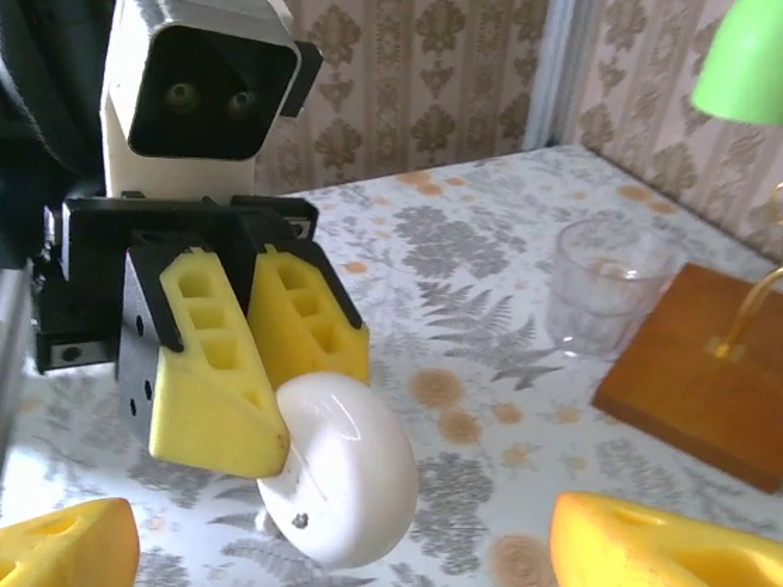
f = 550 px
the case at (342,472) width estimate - 0.03 metres.
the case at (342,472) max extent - 0.05 metres.
